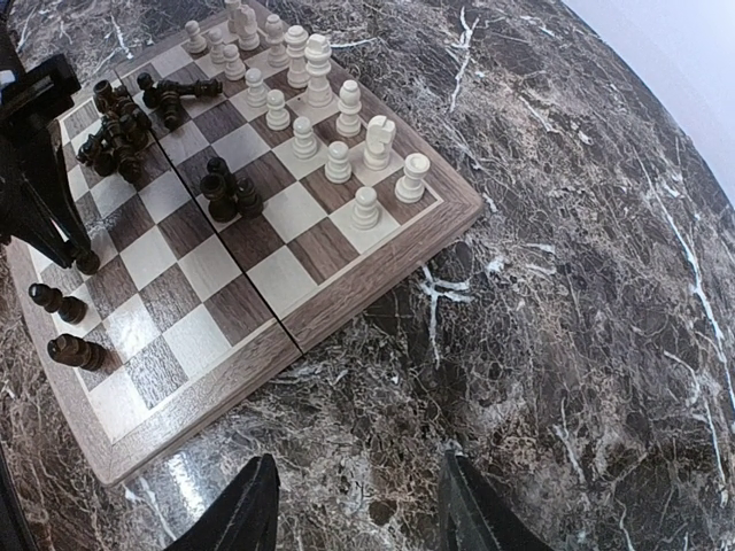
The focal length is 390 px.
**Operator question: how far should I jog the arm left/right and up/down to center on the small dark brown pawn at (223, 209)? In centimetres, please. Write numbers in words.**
Eight centimetres left / three centimetres up

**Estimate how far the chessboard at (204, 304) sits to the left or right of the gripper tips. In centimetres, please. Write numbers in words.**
Eight centimetres left

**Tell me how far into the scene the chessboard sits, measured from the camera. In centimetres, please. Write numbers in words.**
Twenty centimetres

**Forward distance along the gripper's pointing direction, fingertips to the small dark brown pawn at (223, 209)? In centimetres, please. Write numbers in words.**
Fifteen centimetres

